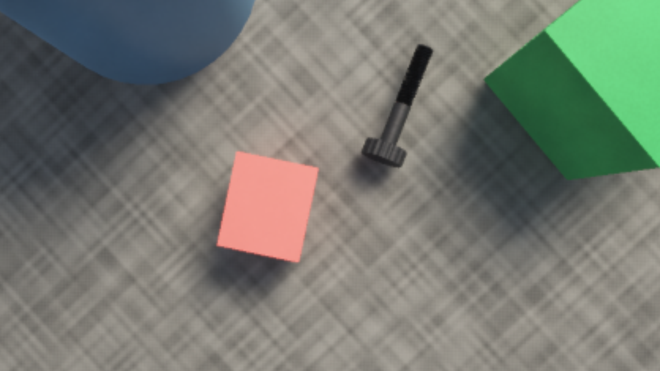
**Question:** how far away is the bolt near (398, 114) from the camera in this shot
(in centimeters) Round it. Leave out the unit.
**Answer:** 16

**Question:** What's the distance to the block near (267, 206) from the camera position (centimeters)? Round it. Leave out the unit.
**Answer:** 15

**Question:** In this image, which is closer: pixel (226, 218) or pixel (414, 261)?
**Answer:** pixel (226, 218)

